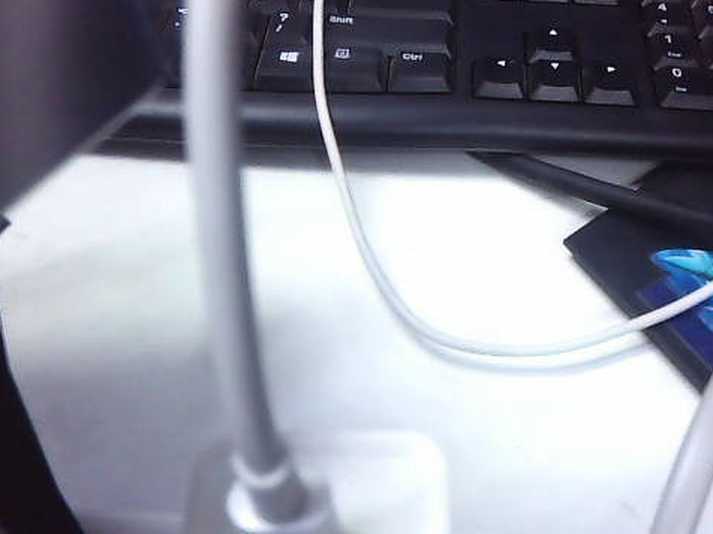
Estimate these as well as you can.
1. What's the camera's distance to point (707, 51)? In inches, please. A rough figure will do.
Roughly 10 in.
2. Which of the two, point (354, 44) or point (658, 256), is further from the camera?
Point (354, 44).
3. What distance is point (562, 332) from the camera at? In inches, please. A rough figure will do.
Roughly 8 in.
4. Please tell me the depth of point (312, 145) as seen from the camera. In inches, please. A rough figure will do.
Roughly 10 in.
